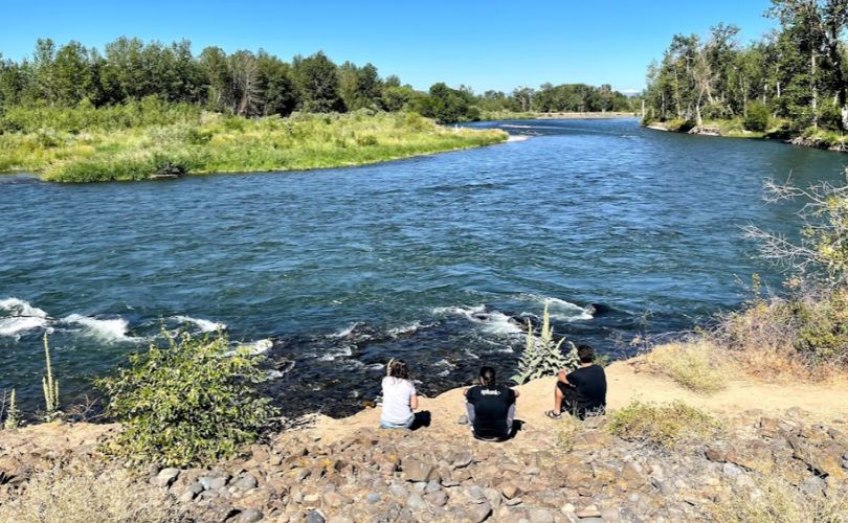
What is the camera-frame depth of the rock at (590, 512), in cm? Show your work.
Edges: (576, 513), (600, 512)
Actual size across the line of sight ≈ 30.4 cm
Size in pixels = √((600 - 576)² + (513 - 512)²) = 24 px
Focal length ≈ 610 px
Distance from the camera = focal length · actual size / size in pixels = 610 · 30.4 / 24 = 772.7 cm
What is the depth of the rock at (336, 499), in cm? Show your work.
Edges: (323, 496), (353, 501)
Actual size across the line of sight ≈ 39.1 cm
Size in pixels = √((353 - 323)² + (501 - 496)²) = 30 px
Distance from the camera = focal length · actual size / size in pixels = 610 · 39.1 / 30 = 795.0 cm
